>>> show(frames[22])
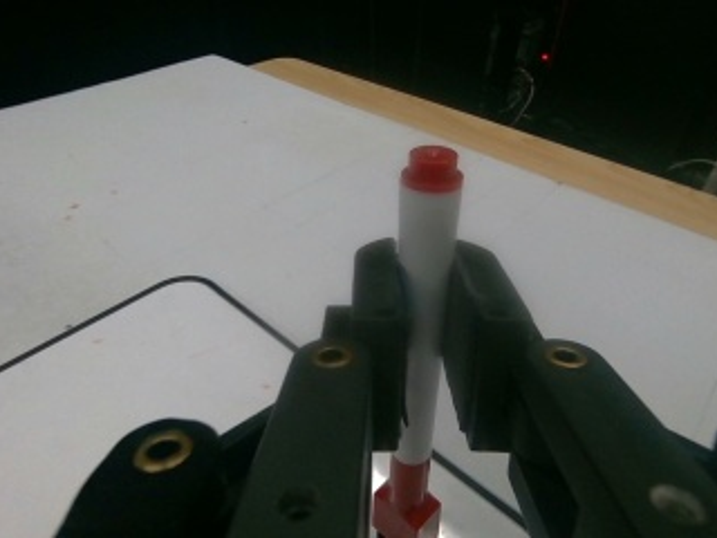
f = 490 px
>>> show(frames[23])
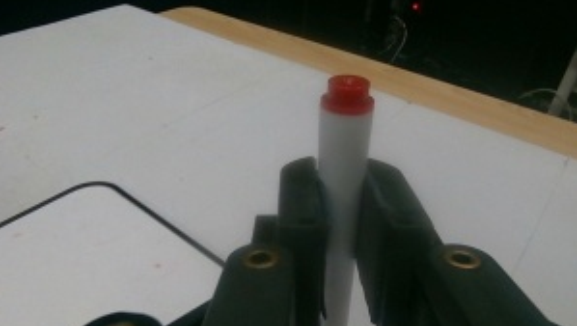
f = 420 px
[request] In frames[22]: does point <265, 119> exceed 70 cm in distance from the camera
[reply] nope
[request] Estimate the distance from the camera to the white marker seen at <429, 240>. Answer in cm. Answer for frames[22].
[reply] ~8.7 cm
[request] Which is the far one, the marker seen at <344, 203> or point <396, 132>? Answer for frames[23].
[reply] point <396, 132>
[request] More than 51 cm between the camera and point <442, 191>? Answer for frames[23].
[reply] nope
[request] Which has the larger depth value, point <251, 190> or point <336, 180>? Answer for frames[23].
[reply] point <251, 190>
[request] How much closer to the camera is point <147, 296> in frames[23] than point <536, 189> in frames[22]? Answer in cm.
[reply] 12.9 cm
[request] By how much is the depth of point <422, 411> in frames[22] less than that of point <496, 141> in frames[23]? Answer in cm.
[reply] 19.6 cm
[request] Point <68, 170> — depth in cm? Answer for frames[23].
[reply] ~26.4 cm
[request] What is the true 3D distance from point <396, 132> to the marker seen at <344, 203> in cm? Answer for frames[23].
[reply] ~22.6 cm
